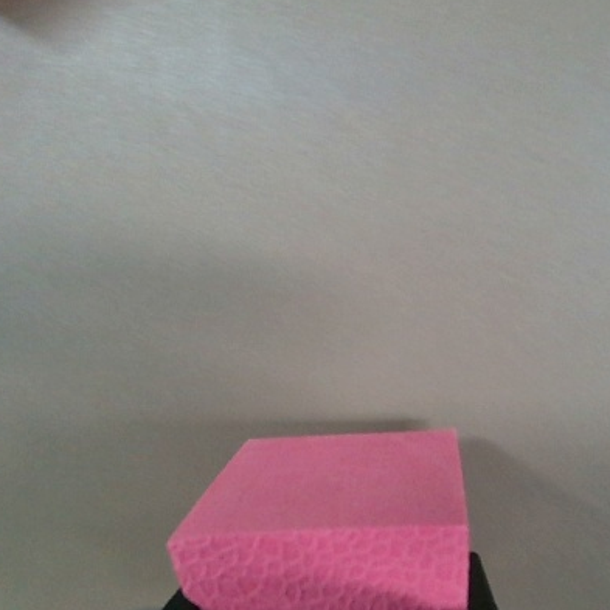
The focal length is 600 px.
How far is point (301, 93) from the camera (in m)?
0.174
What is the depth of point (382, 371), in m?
0.187
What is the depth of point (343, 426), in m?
0.191
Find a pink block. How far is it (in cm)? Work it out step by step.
Pixel: (322, 551)
Opposite edges: (187, 595), (466, 581)
Size in pixels = sqrt((466 - 187)^2 + (595 - 581)^2) = 279 px
Actual size: about 5.9 cm
Distance from the camera = focal length * actual size / size in pixels = 600 * 5.9 / 279 = 12.7 cm
